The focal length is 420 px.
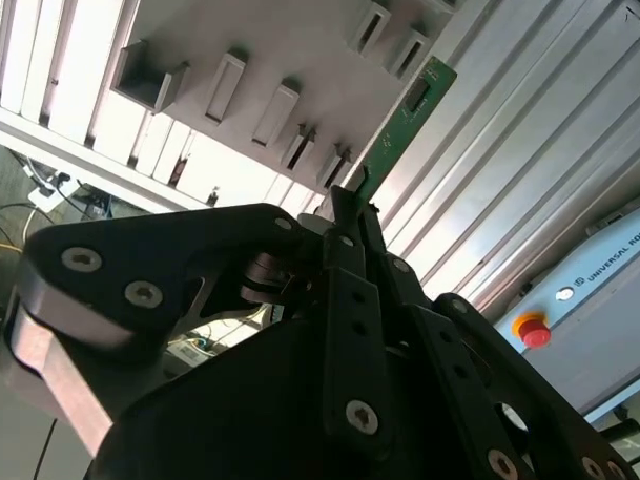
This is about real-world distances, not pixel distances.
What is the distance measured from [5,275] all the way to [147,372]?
1790mm

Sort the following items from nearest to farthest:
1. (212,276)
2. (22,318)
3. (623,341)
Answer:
(22,318), (212,276), (623,341)

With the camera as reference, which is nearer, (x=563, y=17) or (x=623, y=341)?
(x=563, y=17)

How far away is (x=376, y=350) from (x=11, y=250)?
172.0cm

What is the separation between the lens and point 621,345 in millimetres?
467

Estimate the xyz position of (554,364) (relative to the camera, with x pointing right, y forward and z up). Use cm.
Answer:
(27.5, 48.4, -14.7)

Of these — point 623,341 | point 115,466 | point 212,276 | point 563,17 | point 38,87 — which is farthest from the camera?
point 623,341

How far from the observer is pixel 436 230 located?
42.0 centimetres

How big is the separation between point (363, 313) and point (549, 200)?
379 mm

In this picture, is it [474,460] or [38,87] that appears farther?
[38,87]

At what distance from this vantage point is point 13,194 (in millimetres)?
1303

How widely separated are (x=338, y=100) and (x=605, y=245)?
282mm

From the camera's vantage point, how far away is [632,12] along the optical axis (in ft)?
1.024

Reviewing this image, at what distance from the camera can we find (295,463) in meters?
0.062

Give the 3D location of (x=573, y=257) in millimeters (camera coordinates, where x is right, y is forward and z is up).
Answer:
(244, 397, -17)

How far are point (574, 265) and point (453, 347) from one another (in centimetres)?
37.3

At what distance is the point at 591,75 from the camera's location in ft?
1.106

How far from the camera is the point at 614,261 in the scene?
0.393 m

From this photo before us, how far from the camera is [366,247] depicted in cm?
14.1

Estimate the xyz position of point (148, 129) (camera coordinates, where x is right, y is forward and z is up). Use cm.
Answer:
(-15.2, 36.9, 9.8)

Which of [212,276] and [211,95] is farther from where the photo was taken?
[211,95]

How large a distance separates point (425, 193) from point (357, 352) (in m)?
0.339

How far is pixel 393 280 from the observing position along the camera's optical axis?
12.1 centimetres
